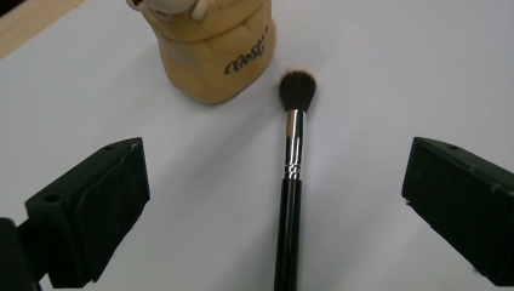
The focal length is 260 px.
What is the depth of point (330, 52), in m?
0.194
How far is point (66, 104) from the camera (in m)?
0.208
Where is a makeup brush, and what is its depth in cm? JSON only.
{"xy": [297, 83], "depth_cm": 17.2}
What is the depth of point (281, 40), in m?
0.204
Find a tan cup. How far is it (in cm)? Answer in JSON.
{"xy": [216, 39], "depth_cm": 14.2}
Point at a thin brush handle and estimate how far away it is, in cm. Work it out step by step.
Pixel: (286, 263)
Edges: (278, 234), (299, 235)
Apparent span = sqrt((299 - 278)^2 + (235 - 234)^2) = 21 px
Real span ≈ 1.1 cm
Depth = focal length * real span / apparent span = 260 * 1.1 / 21 = 13.6 cm
